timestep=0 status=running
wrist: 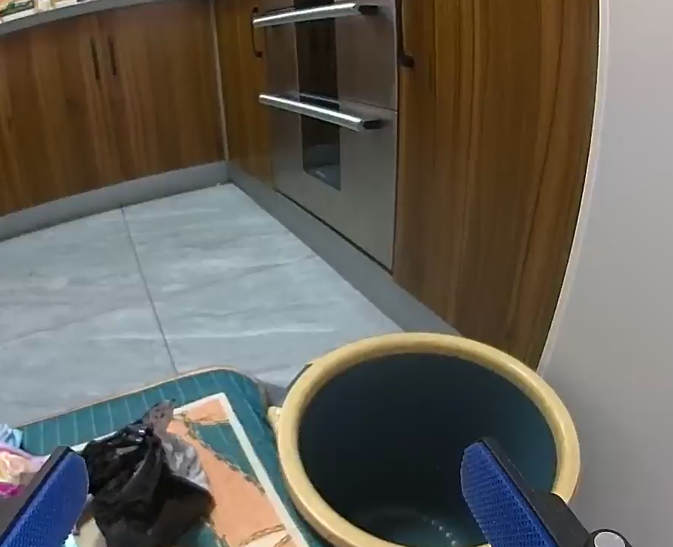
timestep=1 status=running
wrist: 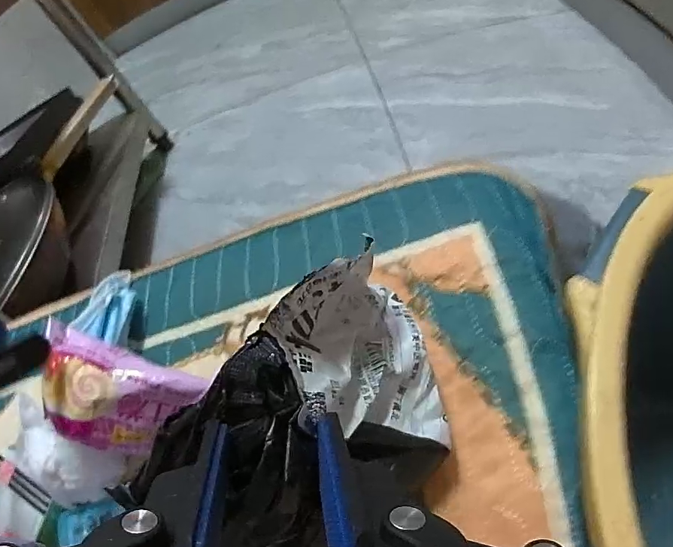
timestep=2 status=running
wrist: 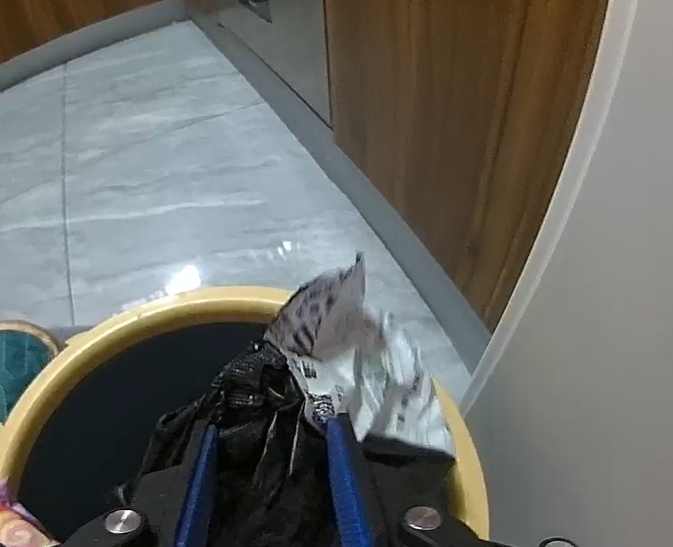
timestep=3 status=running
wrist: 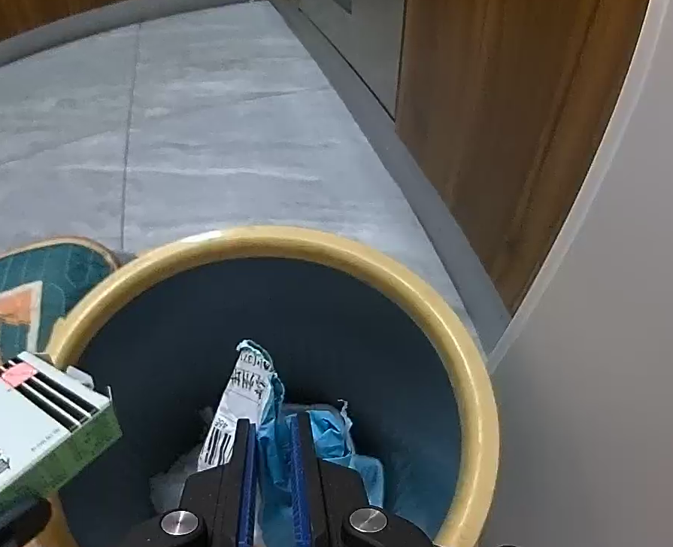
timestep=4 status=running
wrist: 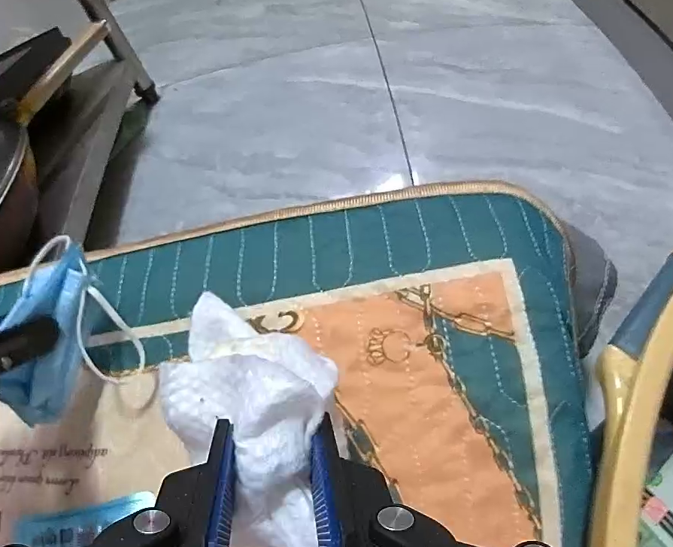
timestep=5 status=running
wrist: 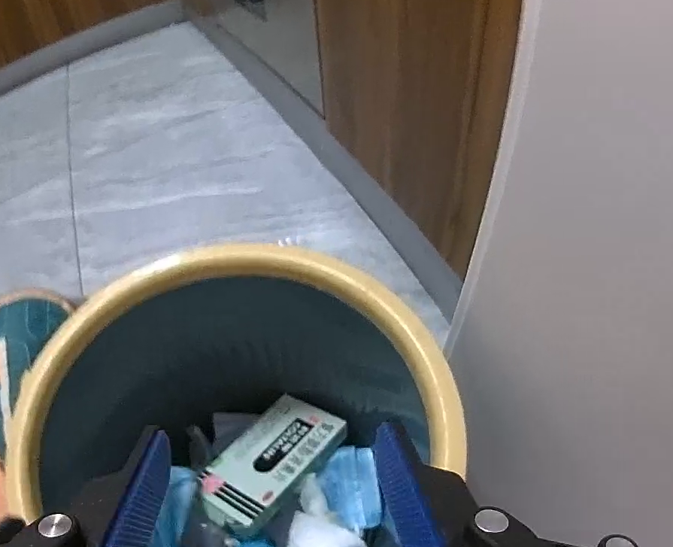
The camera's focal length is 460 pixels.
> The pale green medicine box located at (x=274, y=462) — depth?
Its depth is about 34.4 cm.
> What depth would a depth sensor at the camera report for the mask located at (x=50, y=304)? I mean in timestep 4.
I'd say 19.2 cm.
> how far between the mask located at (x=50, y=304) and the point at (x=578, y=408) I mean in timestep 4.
Roughly 24.5 cm in a straight line.
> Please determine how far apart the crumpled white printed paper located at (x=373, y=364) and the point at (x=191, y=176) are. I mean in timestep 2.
The distance is about 70.2 cm.
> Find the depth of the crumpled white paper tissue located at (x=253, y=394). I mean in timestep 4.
It's 11.9 cm away.
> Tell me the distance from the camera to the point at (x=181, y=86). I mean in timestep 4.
Roughly 78.7 cm from the viewpoint.
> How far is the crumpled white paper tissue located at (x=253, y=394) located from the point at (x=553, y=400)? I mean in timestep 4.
12.5 cm or so.
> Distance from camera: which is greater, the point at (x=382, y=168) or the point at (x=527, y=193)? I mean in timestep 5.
The point at (x=382, y=168), it's more distant.
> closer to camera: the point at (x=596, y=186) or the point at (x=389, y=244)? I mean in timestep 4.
the point at (x=389, y=244)
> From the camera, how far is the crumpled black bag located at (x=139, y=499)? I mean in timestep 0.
Roughly 24.5 cm.
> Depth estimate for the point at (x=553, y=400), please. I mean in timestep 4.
Approximately 17.1 cm.
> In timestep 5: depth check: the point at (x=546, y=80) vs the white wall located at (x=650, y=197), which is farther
The point at (x=546, y=80) sits farther back.
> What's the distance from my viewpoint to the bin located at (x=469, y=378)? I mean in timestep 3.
Estimated at 23.8 cm.
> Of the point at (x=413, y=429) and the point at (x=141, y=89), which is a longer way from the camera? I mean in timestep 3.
That's the point at (x=141, y=89).
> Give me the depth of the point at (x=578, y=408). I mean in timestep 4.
Maybe 17.1 cm.
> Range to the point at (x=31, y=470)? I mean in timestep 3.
It's roughly 11.9 cm from the lens.
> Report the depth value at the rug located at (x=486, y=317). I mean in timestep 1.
Roughly 20.4 cm.
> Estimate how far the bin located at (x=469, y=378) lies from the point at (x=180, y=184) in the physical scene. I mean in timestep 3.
Close to 63.6 cm.
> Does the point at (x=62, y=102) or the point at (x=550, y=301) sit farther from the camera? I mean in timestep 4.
Looks like the point at (x=62, y=102).
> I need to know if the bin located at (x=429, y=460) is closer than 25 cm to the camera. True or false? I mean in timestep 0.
false
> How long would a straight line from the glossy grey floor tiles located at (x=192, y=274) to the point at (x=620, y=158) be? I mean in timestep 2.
Around 57.6 cm.
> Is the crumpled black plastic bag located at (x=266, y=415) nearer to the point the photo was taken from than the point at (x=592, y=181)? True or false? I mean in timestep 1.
true
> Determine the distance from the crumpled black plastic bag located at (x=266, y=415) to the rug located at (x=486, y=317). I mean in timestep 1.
Somewhere around 12.2 cm.
